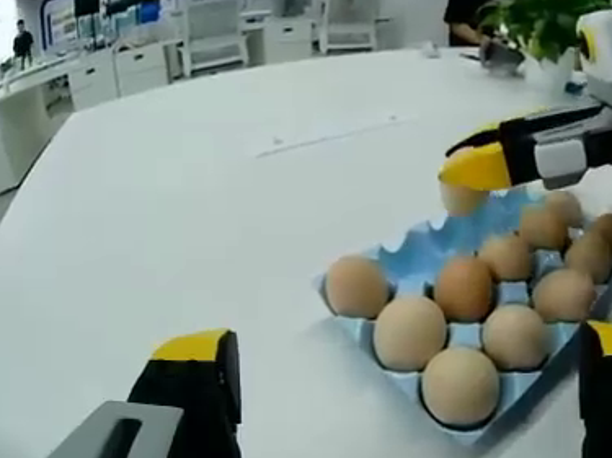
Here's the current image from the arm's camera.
**Camera distance of the potted plant at (555, 18)? [millimeters]**
It's 512 millimetres away.

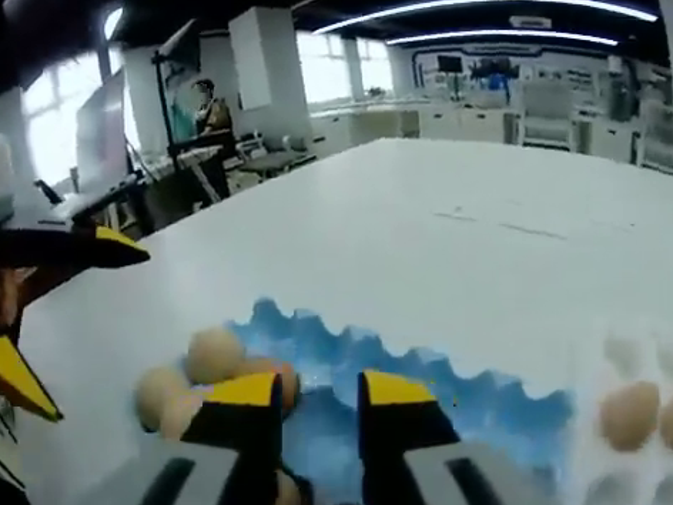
**Camera distance of the surface at (114, 216)? [millimeters]**
It's 1521 millimetres away.

